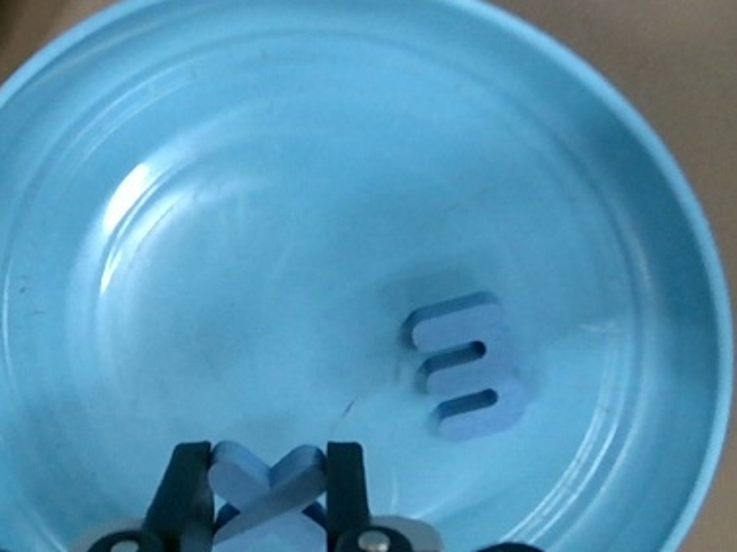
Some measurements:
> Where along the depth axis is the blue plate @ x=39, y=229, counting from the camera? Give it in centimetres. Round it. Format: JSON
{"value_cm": 19}
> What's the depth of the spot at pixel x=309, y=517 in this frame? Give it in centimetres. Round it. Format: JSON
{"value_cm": 15}
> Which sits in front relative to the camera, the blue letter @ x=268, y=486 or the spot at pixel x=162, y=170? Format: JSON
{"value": "blue letter @ x=268, y=486"}
